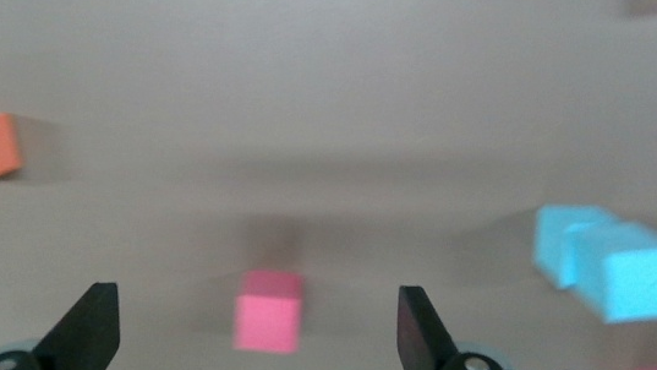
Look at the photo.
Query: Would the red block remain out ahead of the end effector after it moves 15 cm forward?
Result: yes
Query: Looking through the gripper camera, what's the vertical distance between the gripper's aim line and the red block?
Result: down 16.0 cm
